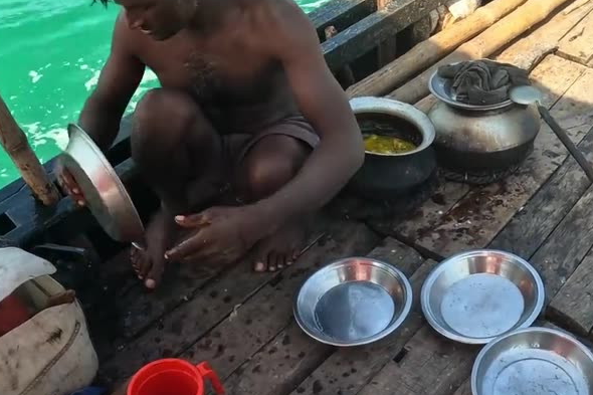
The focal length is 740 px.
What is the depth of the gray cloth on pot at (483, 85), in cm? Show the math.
Opposite edges: (437, 75), (528, 75)
Physical size ≈ 37.8 cm
Size in the image = 528 - 437 = 91 px
Distance from the camera = focal length * physical size / size in the image = 740 * 37.8 / 91 = 307.4 cm
